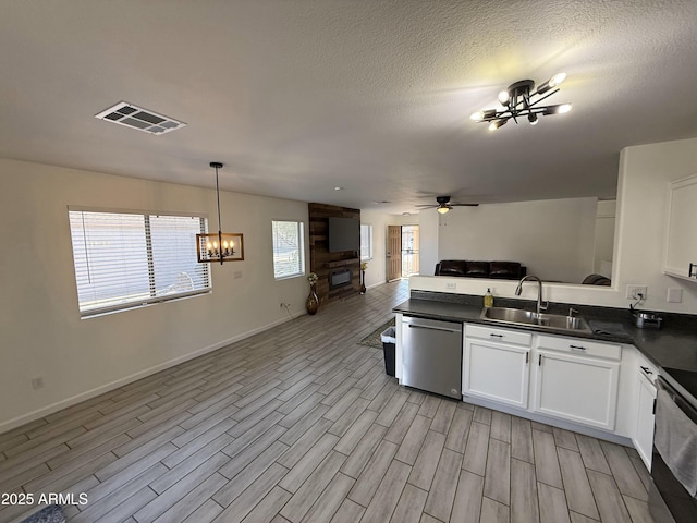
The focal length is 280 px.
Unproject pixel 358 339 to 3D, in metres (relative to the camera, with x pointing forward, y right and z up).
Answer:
(4.62, 0.17, -1.29)

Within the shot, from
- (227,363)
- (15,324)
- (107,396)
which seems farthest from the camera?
(227,363)

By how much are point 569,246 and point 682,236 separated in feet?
16.7

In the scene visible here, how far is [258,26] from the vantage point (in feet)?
3.32

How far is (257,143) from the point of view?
2.20 meters

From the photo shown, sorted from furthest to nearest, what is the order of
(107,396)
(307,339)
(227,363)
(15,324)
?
(307,339) > (227,363) > (107,396) > (15,324)

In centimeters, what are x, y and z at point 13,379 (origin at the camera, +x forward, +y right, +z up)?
(260, -312, -110)

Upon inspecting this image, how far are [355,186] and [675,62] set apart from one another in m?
3.30

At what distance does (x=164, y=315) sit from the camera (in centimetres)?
372

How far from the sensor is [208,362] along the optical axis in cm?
389

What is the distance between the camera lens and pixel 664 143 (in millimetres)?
2283

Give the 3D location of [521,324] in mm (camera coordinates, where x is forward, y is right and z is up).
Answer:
(2473, 1526, -554)

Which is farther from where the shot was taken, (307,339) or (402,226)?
(402,226)

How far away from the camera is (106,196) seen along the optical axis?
316cm

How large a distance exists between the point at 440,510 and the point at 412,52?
8.28ft

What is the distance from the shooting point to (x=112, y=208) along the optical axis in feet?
10.5

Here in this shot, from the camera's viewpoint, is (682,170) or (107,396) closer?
(682,170)

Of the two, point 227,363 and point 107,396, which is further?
point 227,363

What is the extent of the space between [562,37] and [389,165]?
6.34 ft

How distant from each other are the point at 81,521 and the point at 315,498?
1.44 meters

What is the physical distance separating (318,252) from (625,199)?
5.18 m

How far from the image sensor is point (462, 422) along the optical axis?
101 inches

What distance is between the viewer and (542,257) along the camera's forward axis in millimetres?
6750
